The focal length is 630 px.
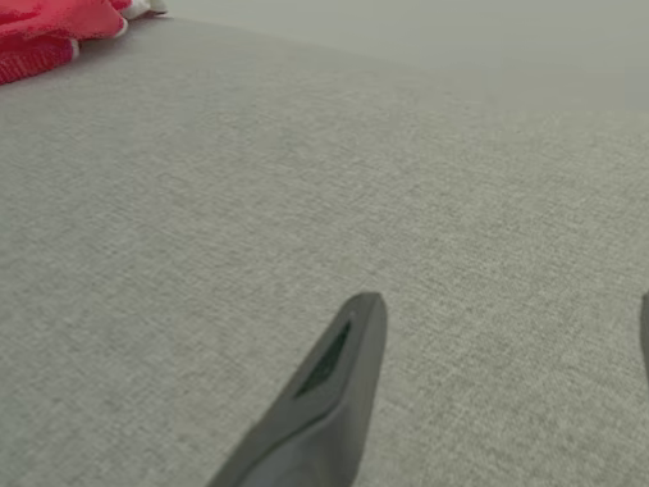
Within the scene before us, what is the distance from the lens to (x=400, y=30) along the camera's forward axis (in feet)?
2.569

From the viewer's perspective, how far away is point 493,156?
26.2 centimetres

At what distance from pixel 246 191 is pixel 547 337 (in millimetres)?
144

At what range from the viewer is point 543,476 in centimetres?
13.0

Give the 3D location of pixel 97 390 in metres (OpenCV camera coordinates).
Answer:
(-0.057, 0.038, 0.183)

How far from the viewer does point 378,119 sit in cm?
30.9

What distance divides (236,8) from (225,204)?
793 millimetres

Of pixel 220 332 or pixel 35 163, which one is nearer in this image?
pixel 220 332

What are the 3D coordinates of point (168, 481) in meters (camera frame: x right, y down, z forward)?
(-0.034, 0.053, 0.153)

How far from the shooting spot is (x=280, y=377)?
0.566 ft

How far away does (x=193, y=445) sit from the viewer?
0.160 m

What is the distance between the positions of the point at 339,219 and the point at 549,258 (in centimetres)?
8.0

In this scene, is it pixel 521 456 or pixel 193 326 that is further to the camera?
pixel 193 326

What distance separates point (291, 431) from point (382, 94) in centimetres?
27.7

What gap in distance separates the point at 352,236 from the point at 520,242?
2.31 inches

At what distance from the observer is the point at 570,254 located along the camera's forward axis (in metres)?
0.196

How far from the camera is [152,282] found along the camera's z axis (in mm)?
222

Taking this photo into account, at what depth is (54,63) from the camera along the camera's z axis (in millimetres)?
442

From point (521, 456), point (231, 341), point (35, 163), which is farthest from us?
point (35, 163)

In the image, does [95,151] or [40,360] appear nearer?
[40,360]

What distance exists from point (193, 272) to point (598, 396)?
0.447 ft

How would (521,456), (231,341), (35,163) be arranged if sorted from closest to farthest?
1. (521,456)
2. (231,341)
3. (35,163)

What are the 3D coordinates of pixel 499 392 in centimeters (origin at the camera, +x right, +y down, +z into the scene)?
(4.3, 3.7, 15.1)
